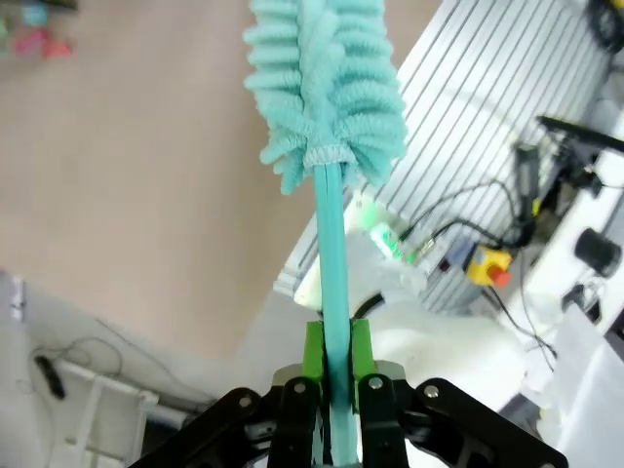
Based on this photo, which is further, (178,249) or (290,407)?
(178,249)

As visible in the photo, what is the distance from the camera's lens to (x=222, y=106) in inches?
15.15

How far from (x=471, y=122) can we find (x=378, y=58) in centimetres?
56.6

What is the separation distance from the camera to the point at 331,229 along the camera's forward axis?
122 millimetres

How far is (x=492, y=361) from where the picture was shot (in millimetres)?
329

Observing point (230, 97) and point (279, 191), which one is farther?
point (279, 191)

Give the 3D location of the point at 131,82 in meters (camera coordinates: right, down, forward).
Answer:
(-0.217, -0.185, 0.348)

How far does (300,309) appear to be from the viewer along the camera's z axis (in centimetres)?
160.7

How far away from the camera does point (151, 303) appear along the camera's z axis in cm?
48.5

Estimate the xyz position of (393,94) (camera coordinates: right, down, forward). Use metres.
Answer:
(0.028, -0.053, 0.120)

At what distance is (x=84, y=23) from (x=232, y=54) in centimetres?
19.5

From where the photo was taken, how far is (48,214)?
1.286 feet

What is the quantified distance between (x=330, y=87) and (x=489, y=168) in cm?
63.9

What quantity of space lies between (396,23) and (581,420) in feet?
2.937

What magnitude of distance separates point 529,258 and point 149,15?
831 mm

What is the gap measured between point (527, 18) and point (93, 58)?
0.743m

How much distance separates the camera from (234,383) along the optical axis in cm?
175.9

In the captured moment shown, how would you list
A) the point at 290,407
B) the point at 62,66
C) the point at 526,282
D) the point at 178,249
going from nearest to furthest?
1. the point at 290,407
2. the point at 62,66
3. the point at 178,249
4. the point at 526,282

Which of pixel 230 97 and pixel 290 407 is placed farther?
pixel 230 97

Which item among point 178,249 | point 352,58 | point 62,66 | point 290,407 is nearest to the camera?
point 290,407

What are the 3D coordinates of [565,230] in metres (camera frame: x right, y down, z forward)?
(0.538, -0.020, 0.631)

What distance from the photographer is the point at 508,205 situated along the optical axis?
69.2 centimetres

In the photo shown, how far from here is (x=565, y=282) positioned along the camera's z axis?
69.7cm
